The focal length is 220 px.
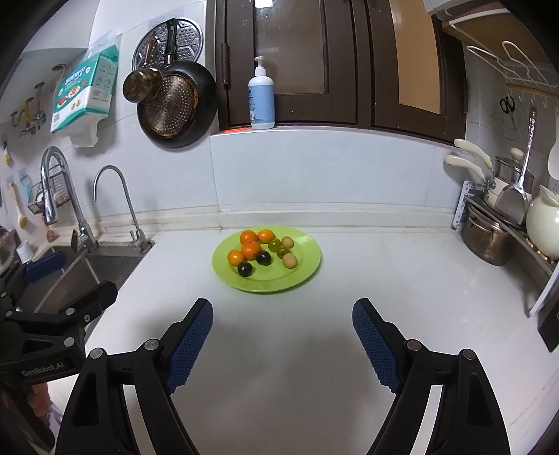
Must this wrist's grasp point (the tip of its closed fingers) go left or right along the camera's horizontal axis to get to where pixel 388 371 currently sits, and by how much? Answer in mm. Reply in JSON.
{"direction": "right", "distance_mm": 41}

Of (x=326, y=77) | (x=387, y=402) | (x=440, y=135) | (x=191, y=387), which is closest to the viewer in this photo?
(x=387, y=402)

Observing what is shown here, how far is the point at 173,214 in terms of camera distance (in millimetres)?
563

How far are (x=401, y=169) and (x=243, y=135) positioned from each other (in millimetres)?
406

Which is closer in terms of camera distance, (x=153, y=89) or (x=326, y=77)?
(x=153, y=89)

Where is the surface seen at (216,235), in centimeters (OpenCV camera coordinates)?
(-17.0, -1.3, 54.1)

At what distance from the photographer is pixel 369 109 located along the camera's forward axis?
18.10 inches

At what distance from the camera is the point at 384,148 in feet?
1.491

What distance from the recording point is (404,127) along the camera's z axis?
18.58 inches

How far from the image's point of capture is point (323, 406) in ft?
0.647

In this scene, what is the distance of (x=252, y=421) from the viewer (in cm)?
18.3

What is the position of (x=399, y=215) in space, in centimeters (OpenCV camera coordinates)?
(32.6, -7.2, 53.2)

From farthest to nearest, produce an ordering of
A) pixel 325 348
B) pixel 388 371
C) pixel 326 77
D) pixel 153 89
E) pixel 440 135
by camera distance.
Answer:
pixel 440 135 → pixel 326 77 → pixel 153 89 → pixel 325 348 → pixel 388 371

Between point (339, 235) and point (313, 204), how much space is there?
0.341 ft

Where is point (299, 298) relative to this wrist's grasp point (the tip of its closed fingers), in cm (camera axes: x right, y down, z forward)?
(2.7, 6.0, 22.7)

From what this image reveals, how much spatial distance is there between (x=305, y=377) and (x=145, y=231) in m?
0.610

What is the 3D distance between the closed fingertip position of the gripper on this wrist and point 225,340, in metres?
0.208

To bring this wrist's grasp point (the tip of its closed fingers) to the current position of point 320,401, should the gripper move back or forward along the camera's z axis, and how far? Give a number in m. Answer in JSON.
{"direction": "forward", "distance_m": 0.074}

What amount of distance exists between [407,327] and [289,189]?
1.323ft

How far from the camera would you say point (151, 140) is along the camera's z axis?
45.1 cm

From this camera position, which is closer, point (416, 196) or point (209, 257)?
point (209, 257)

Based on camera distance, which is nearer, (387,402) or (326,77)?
(387,402)

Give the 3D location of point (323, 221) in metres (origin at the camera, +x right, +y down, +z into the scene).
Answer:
(0.106, -0.050, 0.553)

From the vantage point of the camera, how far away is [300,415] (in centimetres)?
18.9

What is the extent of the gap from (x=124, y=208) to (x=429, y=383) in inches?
30.54

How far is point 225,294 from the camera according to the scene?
14.44 inches

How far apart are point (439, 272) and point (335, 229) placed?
0.284 m
